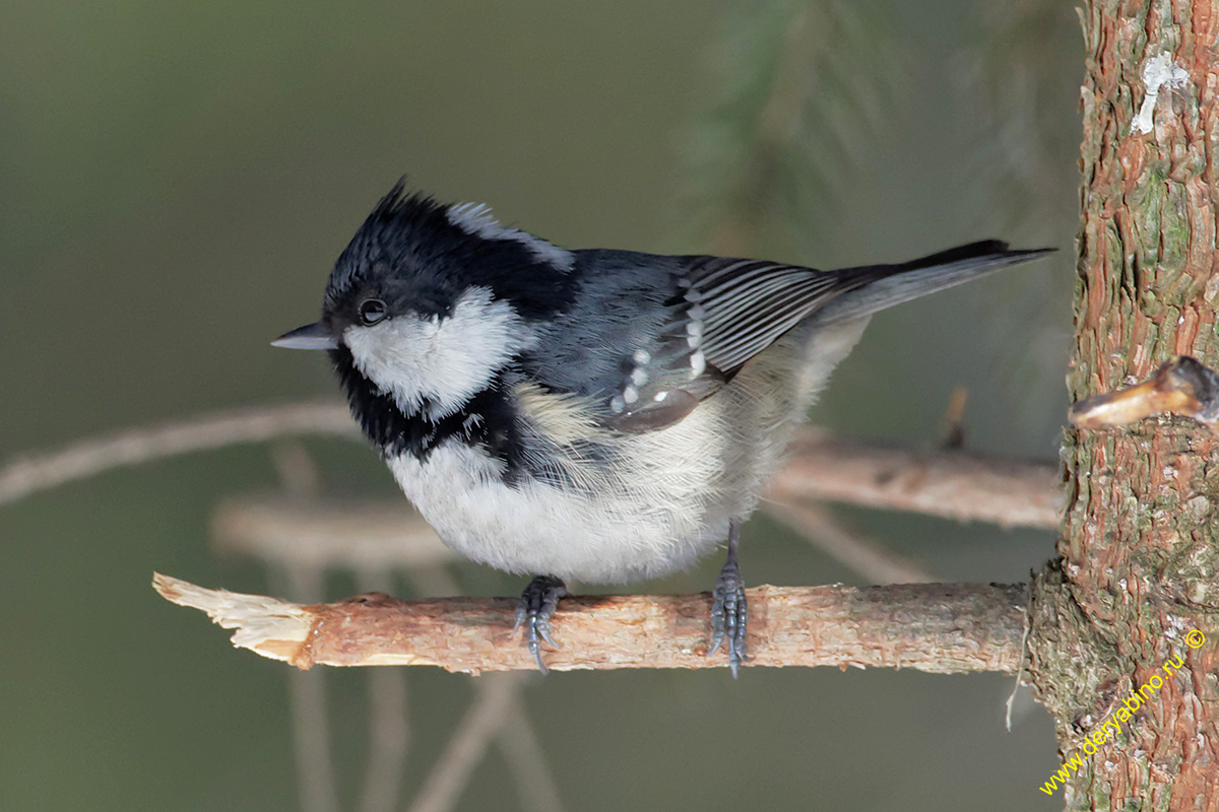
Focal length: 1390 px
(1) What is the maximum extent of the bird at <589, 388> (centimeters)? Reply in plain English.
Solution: The longest side of the bird at <589, 388> is approximately 10.2 cm.
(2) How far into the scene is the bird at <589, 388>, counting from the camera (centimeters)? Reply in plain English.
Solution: Measured from the camera, the bird at <589, 388> is 18.4 cm away.
